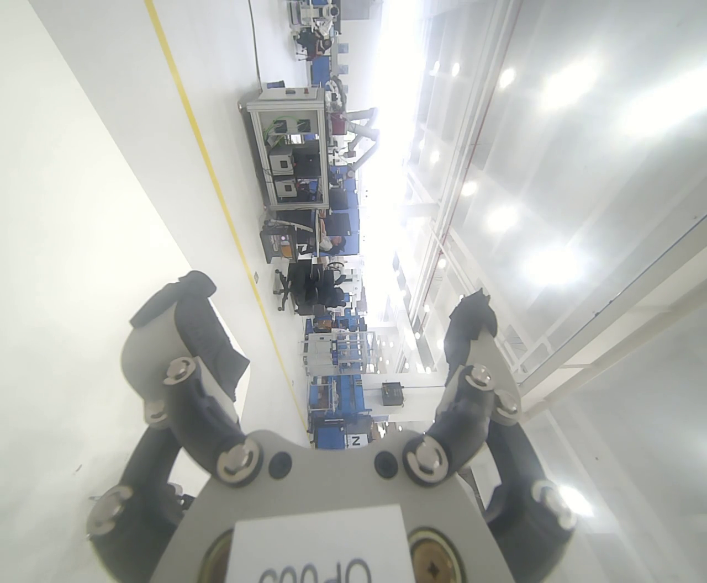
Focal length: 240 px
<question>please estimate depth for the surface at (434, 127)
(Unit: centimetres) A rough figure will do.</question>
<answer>I'd say 566 cm.</answer>
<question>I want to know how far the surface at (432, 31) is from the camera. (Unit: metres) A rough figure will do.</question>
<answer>Looks like 5.02 m.</answer>
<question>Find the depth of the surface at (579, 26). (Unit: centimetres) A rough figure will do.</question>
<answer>Close to 300 cm.</answer>
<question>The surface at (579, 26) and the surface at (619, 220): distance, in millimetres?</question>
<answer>Looks like 2435 mm.</answer>
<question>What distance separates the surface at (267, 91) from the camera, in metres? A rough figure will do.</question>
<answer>About 3.00 m.</answer>
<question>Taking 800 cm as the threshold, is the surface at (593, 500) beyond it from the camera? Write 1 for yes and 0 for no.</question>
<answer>0</answer>
